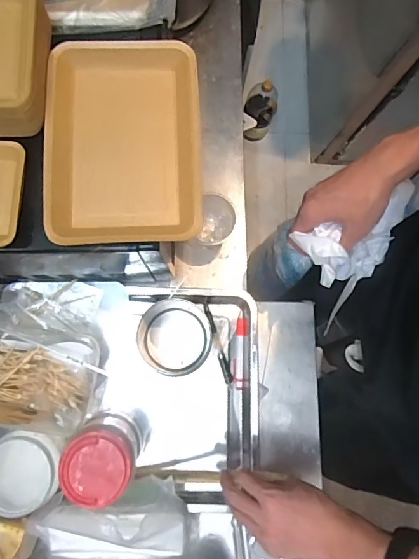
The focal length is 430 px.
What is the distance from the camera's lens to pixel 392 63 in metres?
1.041

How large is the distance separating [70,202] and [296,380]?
46.9 cm

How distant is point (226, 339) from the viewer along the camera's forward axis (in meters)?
0.729

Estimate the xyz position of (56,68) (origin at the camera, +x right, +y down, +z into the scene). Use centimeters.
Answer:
(-18.2, -25.1, 48.9)

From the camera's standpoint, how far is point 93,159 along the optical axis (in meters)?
0.492

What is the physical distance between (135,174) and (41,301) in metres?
0.307

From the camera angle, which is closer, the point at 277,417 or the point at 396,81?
the point at 277,417

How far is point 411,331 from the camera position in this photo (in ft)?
1.431

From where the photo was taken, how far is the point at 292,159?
1622 mm

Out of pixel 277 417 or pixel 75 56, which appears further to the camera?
pixel 277 417

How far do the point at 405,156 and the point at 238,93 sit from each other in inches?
18.32

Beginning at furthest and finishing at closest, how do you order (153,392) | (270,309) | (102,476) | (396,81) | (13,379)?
(396,81)
(153,392)
(270,309)
(13,379)
(102,476)

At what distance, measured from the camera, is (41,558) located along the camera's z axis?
67.7 centimetres

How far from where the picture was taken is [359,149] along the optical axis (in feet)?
4.645

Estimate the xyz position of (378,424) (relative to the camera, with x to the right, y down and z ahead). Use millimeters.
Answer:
(197, 168, 518)

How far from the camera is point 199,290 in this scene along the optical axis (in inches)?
28.48

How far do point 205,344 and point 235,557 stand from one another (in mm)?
323

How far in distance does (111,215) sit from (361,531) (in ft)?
1.483

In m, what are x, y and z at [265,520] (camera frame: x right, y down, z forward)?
(0.066, 0.285, 0.528)

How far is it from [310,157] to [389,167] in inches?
48.85

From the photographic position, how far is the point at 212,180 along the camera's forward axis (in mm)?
794

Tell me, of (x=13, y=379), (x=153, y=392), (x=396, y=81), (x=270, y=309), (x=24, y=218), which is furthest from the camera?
(x=396, y=81)
